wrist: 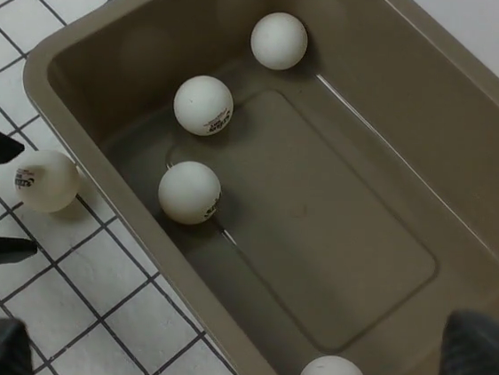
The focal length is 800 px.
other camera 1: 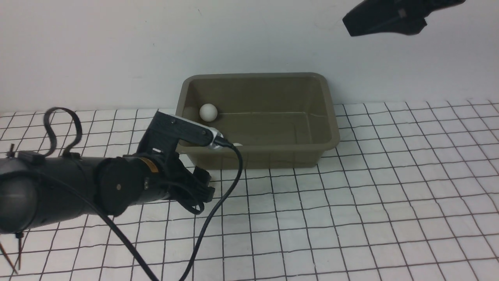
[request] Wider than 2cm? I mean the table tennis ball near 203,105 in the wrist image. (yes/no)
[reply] Yes
